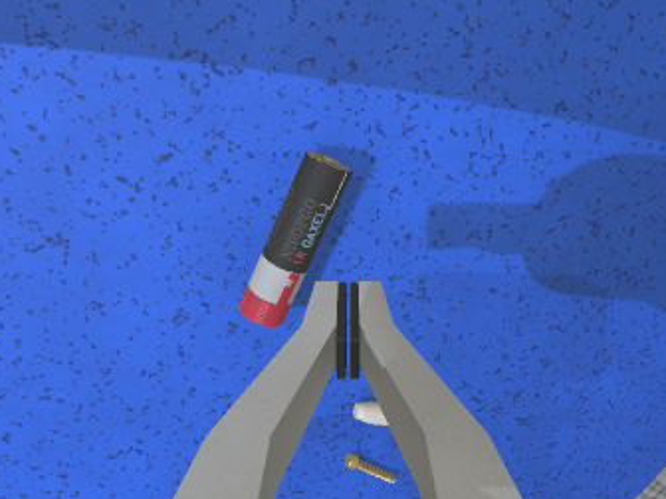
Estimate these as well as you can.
The approach-axis offset between the TCP and the battery @ (294, 238) is 4cm.
The end effector points straight at the bolt @ (367, 468) after shifting 1cm to the right and 13cm down.
To point right at pixel (496, 416), I need to shift 7cm to the right and 12cm down.
Along where the gripper points, the separation between its tips and the bolt @ (367, 468) is 4cm.
In the left-right direction, the battery @ (294, 238) is displaced from the claw by 2cm to the left.
